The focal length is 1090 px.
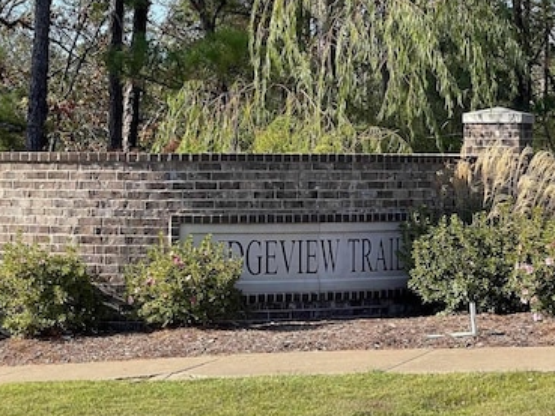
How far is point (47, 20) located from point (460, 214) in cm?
1129

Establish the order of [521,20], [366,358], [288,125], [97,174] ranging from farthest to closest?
[521,20] > [288,125] > [97,174] > [366,358]

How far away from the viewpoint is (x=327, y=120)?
52.2 ft

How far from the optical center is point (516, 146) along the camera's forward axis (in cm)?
1362

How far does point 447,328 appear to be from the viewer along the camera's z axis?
1133 cm

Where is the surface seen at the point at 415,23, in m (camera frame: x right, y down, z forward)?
(2.02, -2.70, 16.14)

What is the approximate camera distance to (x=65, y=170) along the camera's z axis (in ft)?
39.0

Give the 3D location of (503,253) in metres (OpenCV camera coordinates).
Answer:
(2.48, 0.50, 11.97)

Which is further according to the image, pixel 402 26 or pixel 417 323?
pixel 402 26

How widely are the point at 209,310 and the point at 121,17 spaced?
14.8 m

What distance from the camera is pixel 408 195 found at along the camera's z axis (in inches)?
506

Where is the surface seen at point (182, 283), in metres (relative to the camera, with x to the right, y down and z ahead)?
(-0.98, 0.78, 11.26)

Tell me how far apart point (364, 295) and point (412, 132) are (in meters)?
4.90

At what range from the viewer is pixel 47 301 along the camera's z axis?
11217mm

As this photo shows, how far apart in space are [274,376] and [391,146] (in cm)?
745

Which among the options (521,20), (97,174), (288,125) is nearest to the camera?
(97,174)

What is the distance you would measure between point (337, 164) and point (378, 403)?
194 inches

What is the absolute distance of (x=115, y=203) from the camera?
466 inches

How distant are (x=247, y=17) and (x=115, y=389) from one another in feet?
52.2

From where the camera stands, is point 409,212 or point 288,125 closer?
point 409,212

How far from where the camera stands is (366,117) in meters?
16.7

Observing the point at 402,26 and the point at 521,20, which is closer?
the point at 402,26

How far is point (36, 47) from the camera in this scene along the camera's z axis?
69.7 ft
